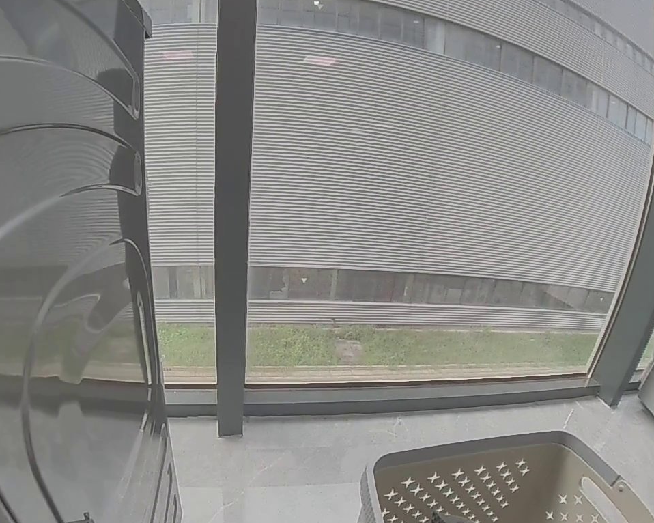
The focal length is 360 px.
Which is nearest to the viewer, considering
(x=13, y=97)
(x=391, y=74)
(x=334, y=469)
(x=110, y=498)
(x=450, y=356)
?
(x=13, y=97)

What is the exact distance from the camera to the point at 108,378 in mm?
253

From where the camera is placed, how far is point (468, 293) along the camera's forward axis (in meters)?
1.075

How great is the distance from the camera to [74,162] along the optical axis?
20.4 centimetres

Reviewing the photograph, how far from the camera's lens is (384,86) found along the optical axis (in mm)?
856

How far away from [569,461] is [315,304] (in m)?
0.683

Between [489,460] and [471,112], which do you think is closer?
[489,460]

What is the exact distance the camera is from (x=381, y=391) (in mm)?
1036

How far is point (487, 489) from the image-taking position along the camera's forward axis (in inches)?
18.18

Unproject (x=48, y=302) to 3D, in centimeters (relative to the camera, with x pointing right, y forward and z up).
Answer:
(-15.9, 16.5, -1.7)

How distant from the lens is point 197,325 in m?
0.862

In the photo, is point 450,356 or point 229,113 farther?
point 450,356

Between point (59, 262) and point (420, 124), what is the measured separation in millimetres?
893

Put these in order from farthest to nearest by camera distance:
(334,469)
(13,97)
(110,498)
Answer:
(334,469), (110,498), (13,97)

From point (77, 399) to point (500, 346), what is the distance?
4.145 feet

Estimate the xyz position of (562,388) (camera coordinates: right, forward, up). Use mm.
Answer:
(927, 1216, -432)

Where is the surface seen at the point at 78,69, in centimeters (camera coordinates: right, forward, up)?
(-16.2, 20.1, 14.4)

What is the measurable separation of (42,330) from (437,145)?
95.2 centimetres

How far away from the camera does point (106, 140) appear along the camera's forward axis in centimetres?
26.4

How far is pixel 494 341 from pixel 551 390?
13.51 inches

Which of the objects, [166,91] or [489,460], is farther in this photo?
[166,91]

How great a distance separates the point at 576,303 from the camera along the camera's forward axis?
1.213 m

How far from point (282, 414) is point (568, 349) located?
1145 mm
